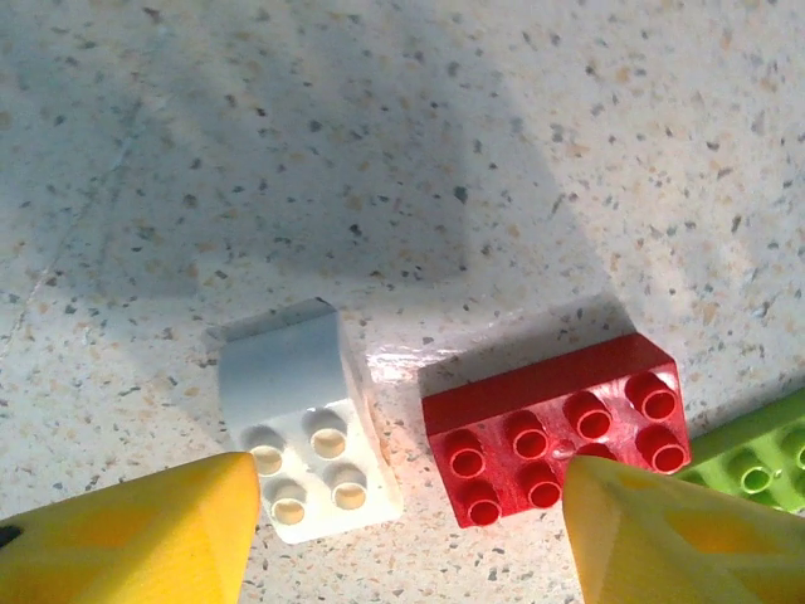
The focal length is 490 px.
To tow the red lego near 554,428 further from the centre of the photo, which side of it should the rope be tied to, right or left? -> Right
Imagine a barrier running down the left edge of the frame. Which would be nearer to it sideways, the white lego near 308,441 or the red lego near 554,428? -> The white lego
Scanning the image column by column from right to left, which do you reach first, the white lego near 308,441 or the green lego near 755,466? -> The green lego
